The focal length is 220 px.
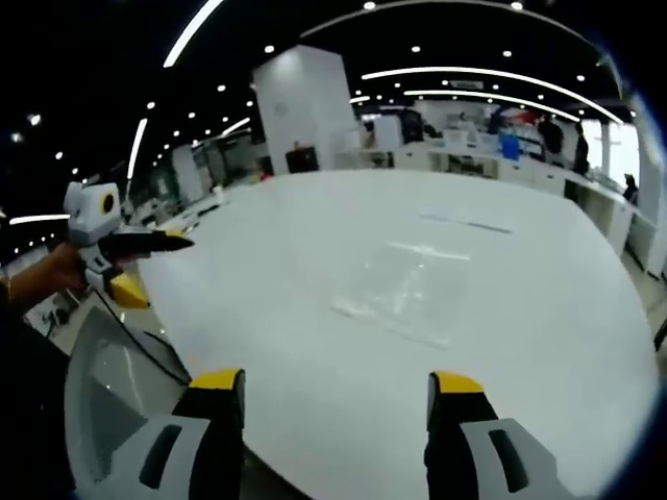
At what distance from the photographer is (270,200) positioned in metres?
0.898

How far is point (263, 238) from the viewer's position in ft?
1.857

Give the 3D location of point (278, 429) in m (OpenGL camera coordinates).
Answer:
(-0.057, -0.167, -0.171)

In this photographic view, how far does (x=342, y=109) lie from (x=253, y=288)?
9.803 ft

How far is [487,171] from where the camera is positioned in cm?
315.9

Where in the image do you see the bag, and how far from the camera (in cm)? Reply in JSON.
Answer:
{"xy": [401, 292], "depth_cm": 31.5}

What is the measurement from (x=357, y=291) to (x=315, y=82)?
9.357ft

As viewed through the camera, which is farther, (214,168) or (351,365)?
(214,168)

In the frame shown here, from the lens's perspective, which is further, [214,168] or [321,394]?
[214,168]

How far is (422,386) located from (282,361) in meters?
0.164

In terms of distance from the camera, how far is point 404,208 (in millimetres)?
579

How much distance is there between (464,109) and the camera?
3.848 meters

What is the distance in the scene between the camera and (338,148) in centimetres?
258.1

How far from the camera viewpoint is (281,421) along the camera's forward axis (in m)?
0.179

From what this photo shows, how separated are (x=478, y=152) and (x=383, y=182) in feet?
6.212

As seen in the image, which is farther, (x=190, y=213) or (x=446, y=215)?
(x=190, y=213)

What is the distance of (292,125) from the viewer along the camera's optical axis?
238.3 centimetres

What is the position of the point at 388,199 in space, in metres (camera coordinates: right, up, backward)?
(0.168, 0.205, -0.661)
